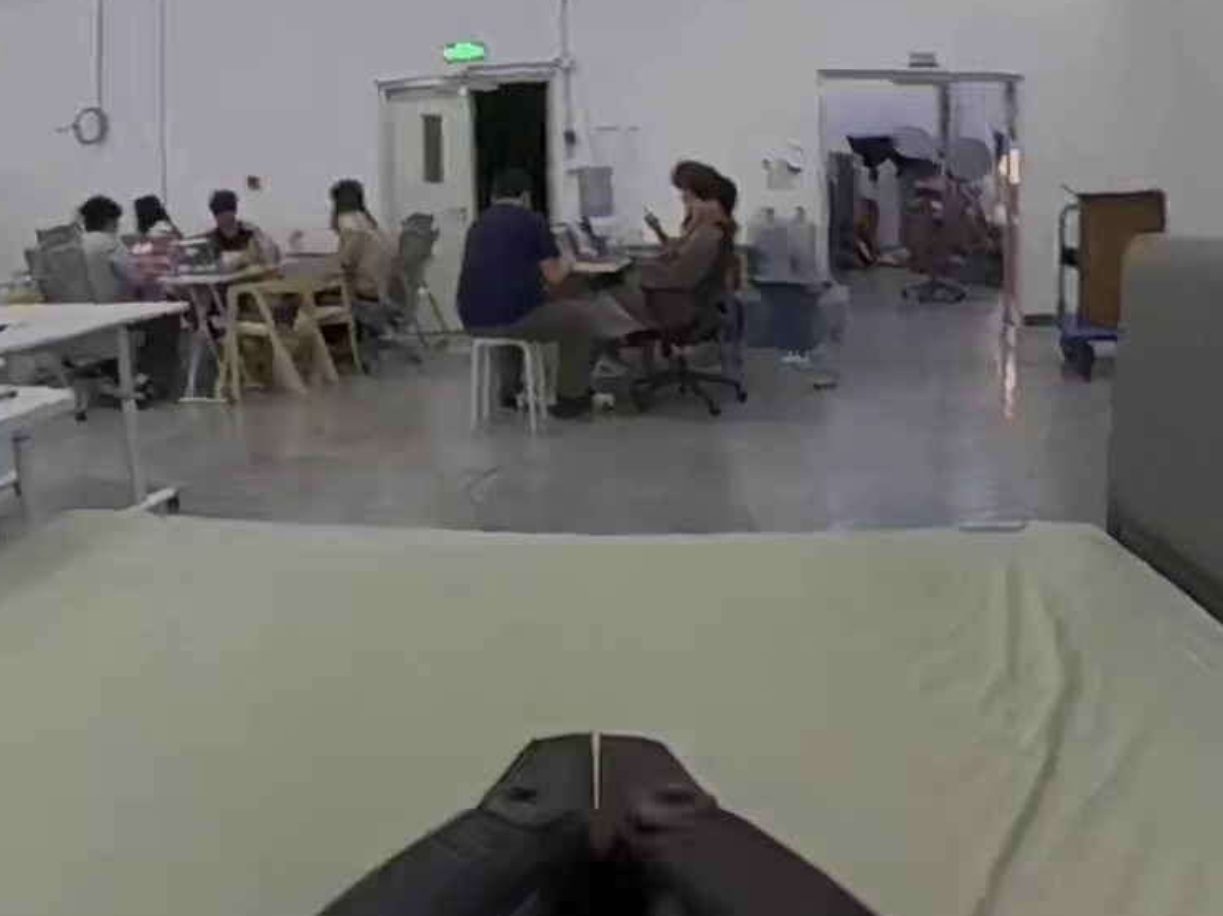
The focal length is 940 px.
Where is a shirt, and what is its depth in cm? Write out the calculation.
Position in the image: (507, 241)
Edges: (490, 329), (521, 204)
Size in pixels = √((521 − 490)² + (329 − 204)²) = 129 px
True size ≈ 58.7 cm
Distance = focal length × true size ÷ size in pixels = 940 × 58.7 ÷ 129 = 427.7 cm
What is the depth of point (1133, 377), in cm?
138.2
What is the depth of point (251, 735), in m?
0.94
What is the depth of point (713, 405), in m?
4.88
